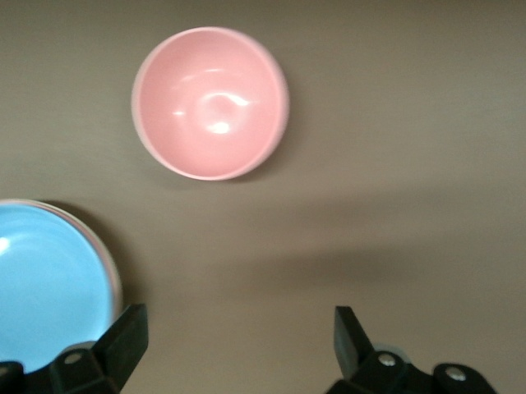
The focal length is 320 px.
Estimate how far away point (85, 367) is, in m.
0.102
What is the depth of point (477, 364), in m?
0.365
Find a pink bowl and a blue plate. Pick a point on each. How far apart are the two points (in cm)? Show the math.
Pink bowl: pixel (211, 102), depth: about 32.8 cm
Blue plate: pixel (49, 283), depth: about 34.5 cm
Difference in the image plane: about 26.4 cm
Depth difference = 34.5 - 32.8 = 1.7 cm
Straight-line distance = sqrt(difference in the image plane^2 + depth difference^2) = sqrt(26.4^2 + 1.7^2) = 26.5 cm
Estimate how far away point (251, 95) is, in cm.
32.1
